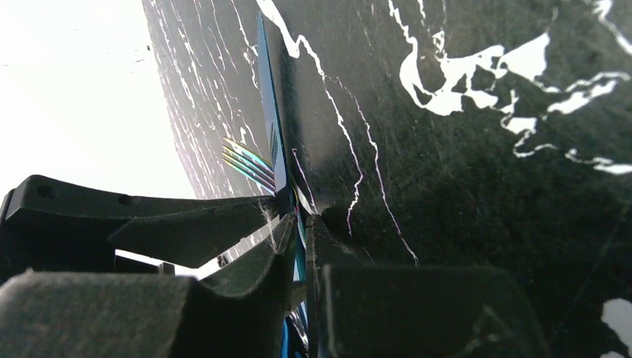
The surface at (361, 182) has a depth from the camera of 10.6 centimetres.
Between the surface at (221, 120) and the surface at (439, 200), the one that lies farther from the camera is the surface at (221, 120).
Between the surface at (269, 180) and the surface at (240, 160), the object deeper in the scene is the surface at (240, 160).
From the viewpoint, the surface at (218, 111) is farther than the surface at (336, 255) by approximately 16.5 centimetres.
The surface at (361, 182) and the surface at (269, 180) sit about 10.4 centimetres from each other.
